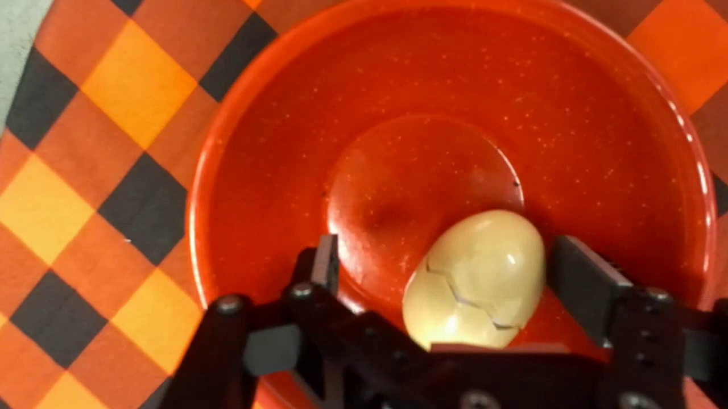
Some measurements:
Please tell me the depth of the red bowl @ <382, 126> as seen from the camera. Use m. Maybe 0.178m.
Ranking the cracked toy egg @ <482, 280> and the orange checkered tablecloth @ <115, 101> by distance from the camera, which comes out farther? It's the orange checkered tablecloth.
